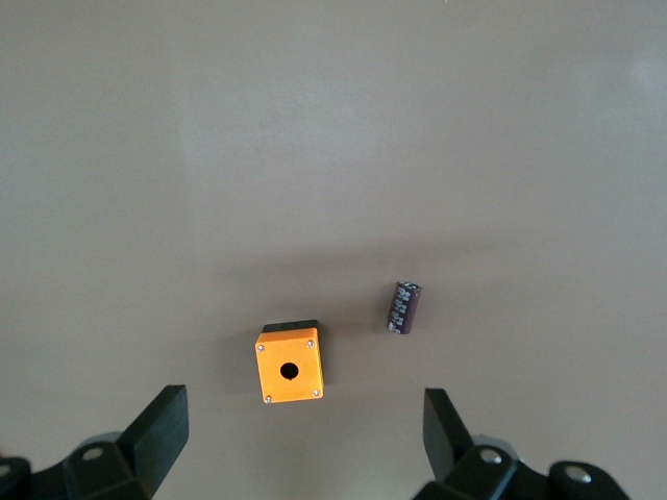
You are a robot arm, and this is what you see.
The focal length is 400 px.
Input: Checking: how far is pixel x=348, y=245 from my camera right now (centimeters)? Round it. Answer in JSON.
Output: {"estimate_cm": 51}
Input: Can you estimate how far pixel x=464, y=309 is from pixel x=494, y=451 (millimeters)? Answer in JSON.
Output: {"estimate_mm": 442}
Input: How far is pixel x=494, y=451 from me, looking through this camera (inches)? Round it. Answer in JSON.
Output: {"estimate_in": 4}
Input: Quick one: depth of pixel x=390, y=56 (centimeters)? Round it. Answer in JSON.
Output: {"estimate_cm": 47}
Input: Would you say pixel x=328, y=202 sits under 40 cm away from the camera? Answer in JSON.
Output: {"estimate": false}
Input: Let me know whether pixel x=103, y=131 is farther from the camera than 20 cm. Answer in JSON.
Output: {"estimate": true}
